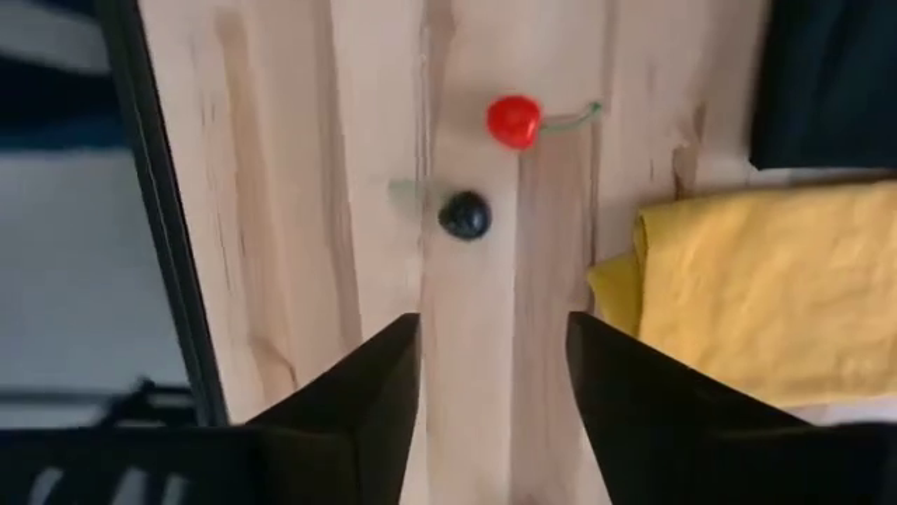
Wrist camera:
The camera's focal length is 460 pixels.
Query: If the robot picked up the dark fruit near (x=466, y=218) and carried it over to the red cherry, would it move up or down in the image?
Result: up
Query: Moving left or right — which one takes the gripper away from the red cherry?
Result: left
